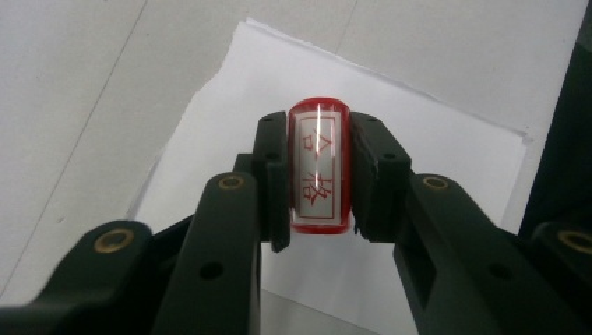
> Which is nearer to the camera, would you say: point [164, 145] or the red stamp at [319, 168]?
red stamp at [319, 168]
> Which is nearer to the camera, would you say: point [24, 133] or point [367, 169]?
point [367, 169]
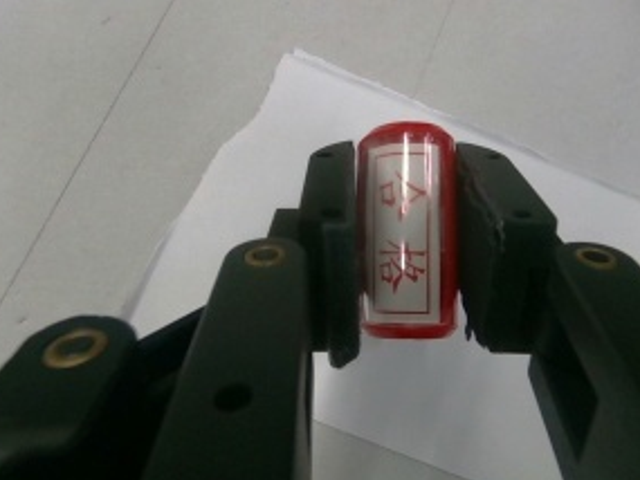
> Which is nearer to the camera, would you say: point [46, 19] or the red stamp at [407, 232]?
red stamp at [407, 232]
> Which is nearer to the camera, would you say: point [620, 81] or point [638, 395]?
point [638, 395]
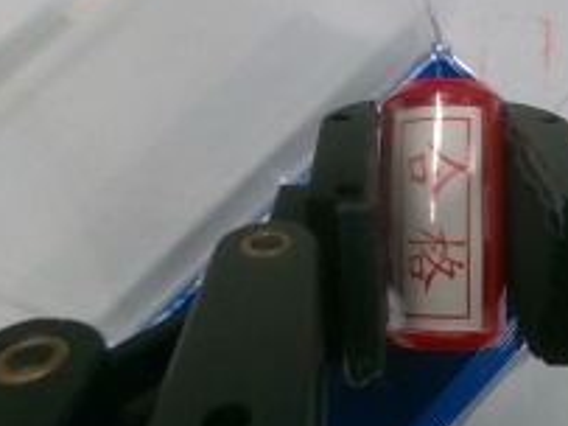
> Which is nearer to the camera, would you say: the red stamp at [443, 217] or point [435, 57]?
red stamp at [443, 217]
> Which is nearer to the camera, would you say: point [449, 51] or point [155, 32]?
point [449, 51]
